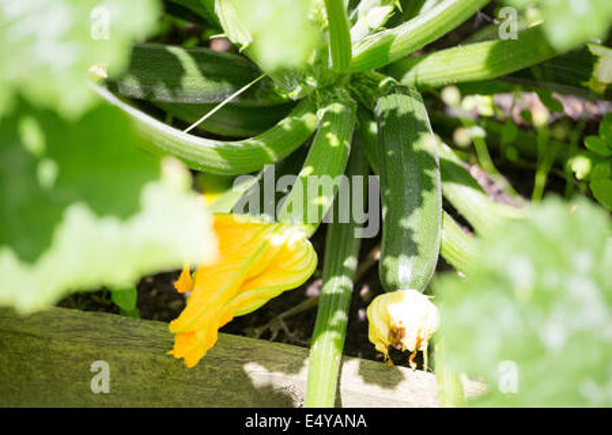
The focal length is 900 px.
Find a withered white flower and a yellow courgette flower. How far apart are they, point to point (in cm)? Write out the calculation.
Withered white flower: at (401, 322), depth ≈ 68.0 cm
Yellow courgette flower: at (238, 279), depth ≈ 63.1 cm
Difference in the image plane ≈ 12.6 cm
Depth difference = 68.0 - 63.1 = 4.9 cm
Total distance = √(difference in the image plane² + depth difference²) = √(12.6² + 4.9²) = 13.5 cm
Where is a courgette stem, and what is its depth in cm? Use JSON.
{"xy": [335, 302], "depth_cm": 75.6}
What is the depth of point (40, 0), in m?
0.47
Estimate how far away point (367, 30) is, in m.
0.76
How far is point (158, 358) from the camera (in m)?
0.76
